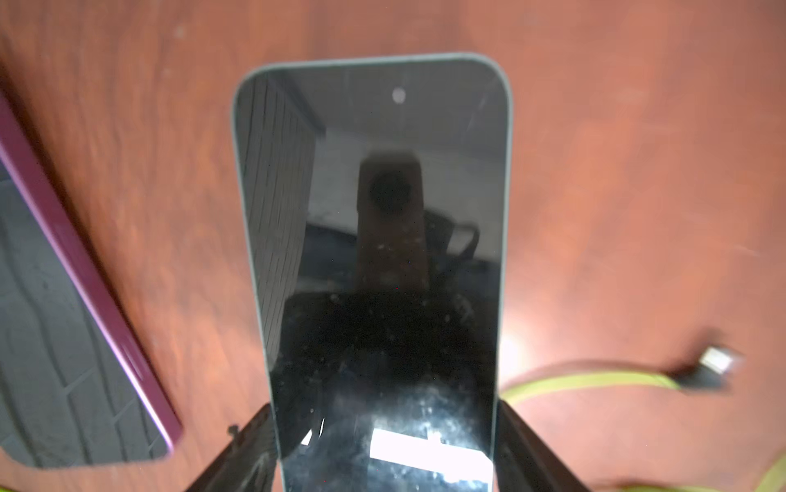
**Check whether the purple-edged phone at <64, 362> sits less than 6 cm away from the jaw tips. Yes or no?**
no

